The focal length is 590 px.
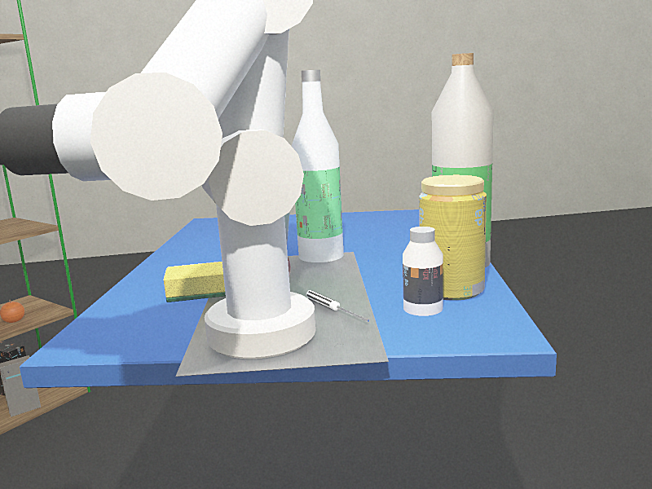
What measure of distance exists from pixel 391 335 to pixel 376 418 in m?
1.10

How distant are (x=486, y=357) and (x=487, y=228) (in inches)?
11.90

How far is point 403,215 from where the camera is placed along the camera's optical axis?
1.25 metres

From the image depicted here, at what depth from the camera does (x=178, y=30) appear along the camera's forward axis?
0.51 meters

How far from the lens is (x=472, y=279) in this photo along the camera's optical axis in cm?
75.4

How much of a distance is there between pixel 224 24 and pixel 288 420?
4.543 feet

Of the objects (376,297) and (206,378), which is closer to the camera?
(206,378)

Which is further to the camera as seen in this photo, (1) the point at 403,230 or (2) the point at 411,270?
(1) the point at 403,230

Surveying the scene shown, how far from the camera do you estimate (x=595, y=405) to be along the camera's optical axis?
1699mm

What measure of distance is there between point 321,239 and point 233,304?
320 millimetres

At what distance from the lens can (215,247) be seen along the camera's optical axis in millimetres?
1082

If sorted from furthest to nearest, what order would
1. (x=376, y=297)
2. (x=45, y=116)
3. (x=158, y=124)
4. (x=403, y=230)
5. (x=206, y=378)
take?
(x=403, y=230) > (x=376, y=297) > (x=206, y=378) > (x=45, y=116) > (x=158, y=124)

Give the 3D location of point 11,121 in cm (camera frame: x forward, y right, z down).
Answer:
(48.9, -26.2, -10.2)

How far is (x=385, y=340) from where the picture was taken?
2.166 feet

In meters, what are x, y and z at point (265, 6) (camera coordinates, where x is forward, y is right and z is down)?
(0.552, -0.057, -0.224)

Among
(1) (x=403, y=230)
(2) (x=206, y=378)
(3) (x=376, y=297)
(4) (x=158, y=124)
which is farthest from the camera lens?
(1) (x=403, y=230)

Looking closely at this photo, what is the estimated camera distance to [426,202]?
74.5 centimetres

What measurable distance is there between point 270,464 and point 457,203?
3.450ft

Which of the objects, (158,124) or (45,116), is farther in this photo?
(45,116)

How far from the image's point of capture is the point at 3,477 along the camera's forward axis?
1.52 metres

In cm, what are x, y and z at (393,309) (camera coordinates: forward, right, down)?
(74.7, 8.6, 8.3)

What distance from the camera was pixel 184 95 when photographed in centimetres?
44.4

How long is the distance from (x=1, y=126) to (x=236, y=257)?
0.25 m
